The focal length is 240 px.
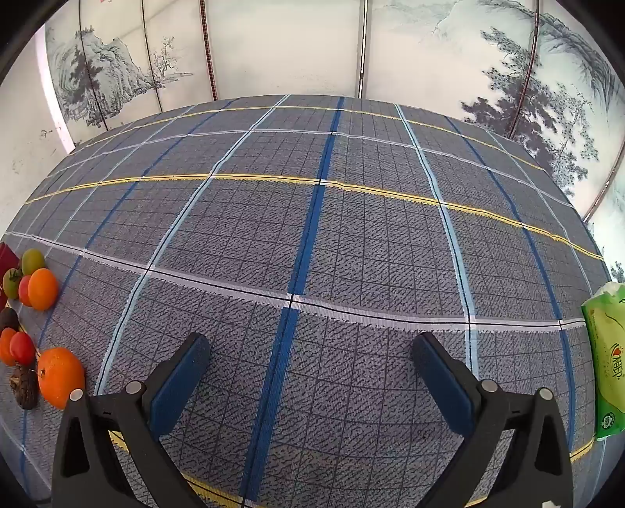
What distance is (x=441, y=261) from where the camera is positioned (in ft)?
0.47

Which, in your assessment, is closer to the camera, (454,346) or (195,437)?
(195,437)

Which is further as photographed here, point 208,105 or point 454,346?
point 208,105

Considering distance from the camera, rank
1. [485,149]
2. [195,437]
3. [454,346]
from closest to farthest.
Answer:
[195,437], [454,346], [485,149]

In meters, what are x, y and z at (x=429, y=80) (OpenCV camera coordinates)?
(0.334, -0.530, 0.471)

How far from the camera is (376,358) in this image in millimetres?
109

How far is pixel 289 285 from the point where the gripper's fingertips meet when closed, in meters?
0.03

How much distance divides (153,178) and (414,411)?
0.992ft

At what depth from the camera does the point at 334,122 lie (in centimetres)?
27.9

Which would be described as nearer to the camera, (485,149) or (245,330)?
(245,330)

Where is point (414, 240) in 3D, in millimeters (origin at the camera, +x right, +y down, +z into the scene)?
(70, -18, 155)

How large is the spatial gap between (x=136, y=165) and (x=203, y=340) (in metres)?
0.28

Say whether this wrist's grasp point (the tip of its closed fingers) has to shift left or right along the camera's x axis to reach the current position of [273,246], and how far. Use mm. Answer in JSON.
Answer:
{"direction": "left", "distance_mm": 25}

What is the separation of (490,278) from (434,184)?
0.352 feet

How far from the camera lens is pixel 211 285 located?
0.13 meters

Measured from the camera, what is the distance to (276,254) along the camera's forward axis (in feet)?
0.48

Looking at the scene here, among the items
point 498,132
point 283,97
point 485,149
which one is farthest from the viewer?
point 498,132

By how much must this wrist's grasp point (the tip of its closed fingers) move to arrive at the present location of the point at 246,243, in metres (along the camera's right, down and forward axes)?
(-0.043, -0.052, 0.023)

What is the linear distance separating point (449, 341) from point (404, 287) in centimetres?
4.1

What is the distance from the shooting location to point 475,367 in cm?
10.2

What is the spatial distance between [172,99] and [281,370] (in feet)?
3.83

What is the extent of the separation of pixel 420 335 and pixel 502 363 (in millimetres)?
65

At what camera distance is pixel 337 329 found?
11.9 centimetres

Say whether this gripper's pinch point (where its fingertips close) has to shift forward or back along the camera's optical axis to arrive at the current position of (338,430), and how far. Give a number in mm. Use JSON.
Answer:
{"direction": "back", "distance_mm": 40}

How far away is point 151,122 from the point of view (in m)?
0.36

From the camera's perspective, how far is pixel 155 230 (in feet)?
0.53

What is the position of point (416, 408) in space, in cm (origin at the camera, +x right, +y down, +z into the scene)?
(5.0, 6.7, 9.3)
